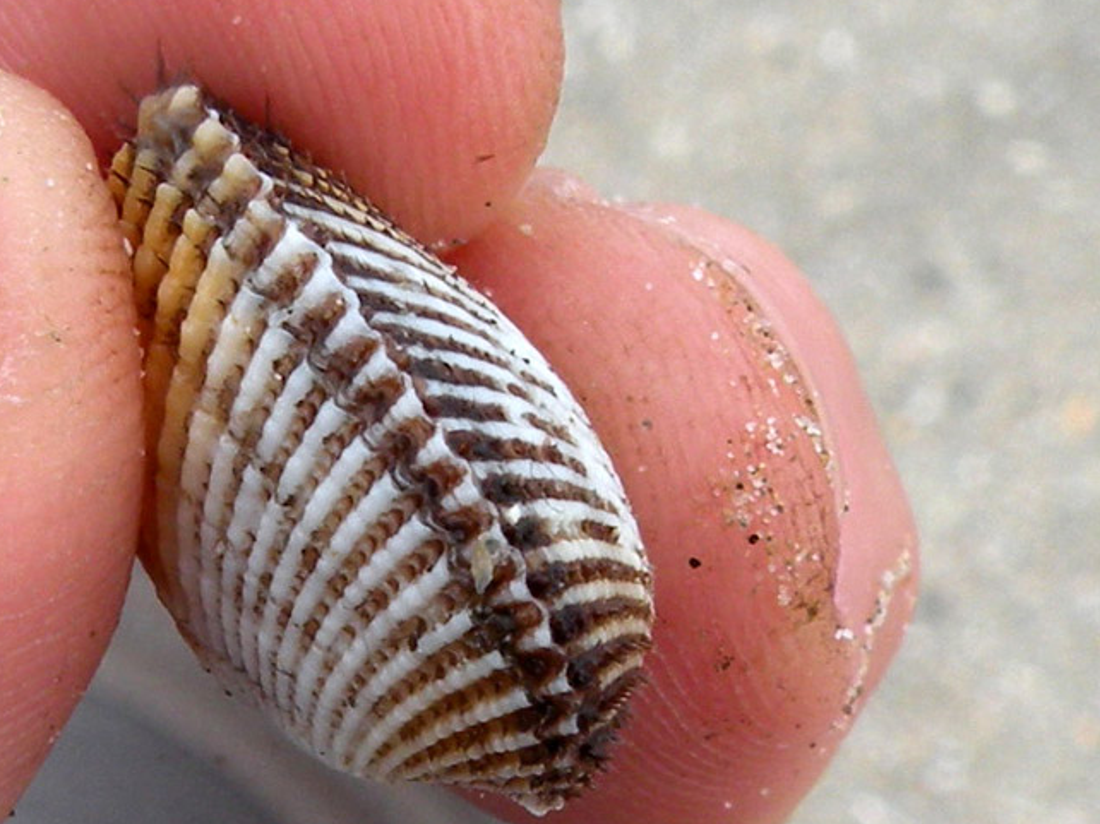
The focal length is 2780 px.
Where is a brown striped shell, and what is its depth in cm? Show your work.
Pixel: (370, 475)
Edges: (144, 101), (564, 797)
Apparent span = sqrt((564 - 144)**2 + (797 - 101)**2) = 813 px
Actual span ~ 2.8 cm
Depth = focal length * actual span / apparent span = 2780 * 2.8 / 813 = 9.6 cm
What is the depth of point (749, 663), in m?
0.11
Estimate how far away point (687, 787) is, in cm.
11.4
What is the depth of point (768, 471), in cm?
11.1
